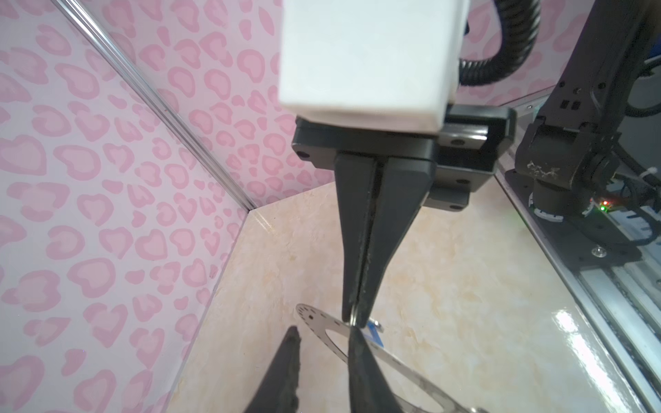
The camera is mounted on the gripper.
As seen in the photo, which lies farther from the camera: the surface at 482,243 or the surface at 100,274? the surface at 100,274
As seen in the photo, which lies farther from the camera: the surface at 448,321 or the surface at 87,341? the surface at 87,341
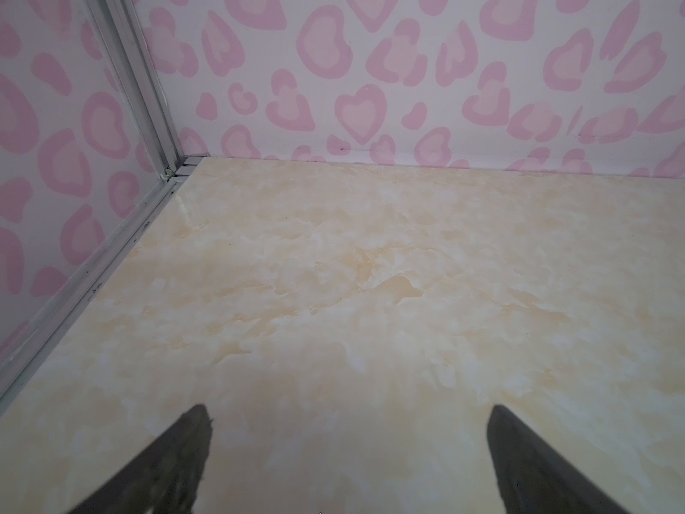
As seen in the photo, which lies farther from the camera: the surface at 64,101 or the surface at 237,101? the surface at 237,101
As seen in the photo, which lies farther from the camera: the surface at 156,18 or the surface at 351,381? the surface at 156,18
